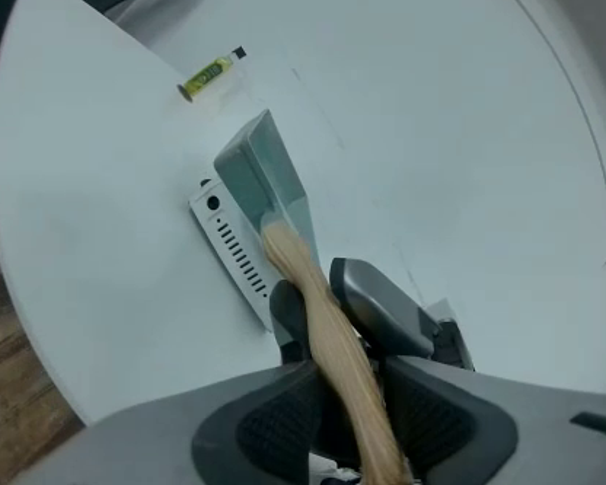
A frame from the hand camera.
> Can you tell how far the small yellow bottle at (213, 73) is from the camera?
Estimated at 61.2 centimeters.
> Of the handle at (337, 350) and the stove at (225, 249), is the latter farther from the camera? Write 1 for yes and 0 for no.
1
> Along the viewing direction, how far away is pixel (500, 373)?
Pixel (500, 373) sits about 57.7 centimeters away.
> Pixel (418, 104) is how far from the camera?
About 57.1 centimeters from the camera.
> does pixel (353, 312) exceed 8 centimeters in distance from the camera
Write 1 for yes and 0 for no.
1
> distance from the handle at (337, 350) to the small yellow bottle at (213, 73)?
That's roughly 84.6 centimeters.
